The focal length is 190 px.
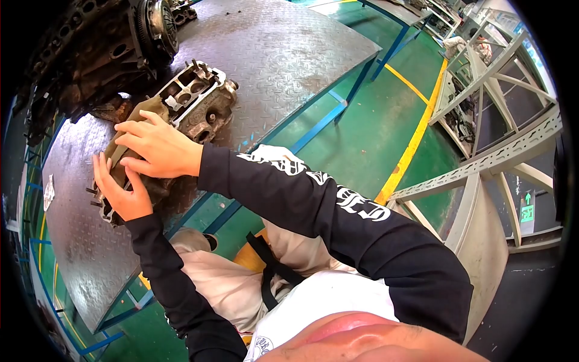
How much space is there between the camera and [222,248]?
1089 mm

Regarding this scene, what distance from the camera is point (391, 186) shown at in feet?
3.721

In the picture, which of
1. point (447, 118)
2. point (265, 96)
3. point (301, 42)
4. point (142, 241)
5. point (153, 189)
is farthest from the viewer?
point (447, 118)

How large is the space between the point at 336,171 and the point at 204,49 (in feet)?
3.227

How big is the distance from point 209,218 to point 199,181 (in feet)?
2.911

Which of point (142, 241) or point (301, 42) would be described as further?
point (301, 42)

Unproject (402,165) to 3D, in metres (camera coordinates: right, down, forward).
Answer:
(0.872, -0.108, 1.185)

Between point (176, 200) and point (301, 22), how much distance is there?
80.2cm

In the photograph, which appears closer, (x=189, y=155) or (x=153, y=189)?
(x=189, y=155)

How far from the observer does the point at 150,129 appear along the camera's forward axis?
21.5 cm

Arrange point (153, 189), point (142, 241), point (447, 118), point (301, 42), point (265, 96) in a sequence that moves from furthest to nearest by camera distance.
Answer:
point (447, 118), point (301, 42), point (265, 96), point (153, 189), point (142, 241)

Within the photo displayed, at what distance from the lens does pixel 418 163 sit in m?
1.207

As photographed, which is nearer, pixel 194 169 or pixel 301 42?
pixel 194 169

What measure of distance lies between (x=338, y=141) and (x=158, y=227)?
117.4 cm

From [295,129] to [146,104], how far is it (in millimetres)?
1013

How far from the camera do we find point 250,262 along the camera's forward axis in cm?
59.0

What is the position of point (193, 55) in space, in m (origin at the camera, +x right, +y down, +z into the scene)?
(-0.340, -0.455, 0.503)

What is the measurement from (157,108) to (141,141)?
119mm

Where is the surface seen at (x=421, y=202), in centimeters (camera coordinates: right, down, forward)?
(106.2, 18.0, 115.7)

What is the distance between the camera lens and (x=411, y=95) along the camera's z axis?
140.8 cm

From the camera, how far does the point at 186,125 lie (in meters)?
0.313

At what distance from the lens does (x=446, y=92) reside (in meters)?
1.401

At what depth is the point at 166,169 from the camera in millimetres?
235
